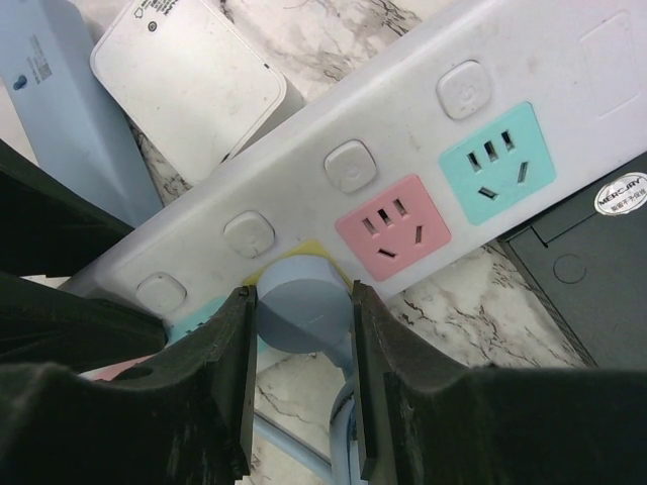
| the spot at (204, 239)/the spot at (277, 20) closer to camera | The spot at (204, 239). |
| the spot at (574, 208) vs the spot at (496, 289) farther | The spot at (496, 289). |
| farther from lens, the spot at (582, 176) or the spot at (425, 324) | The spot at (425, 324). |
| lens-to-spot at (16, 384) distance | 3.4 cm. |
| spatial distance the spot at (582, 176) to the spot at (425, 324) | 8.8 cm. |
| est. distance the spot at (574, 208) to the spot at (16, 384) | 16.3 cm. |
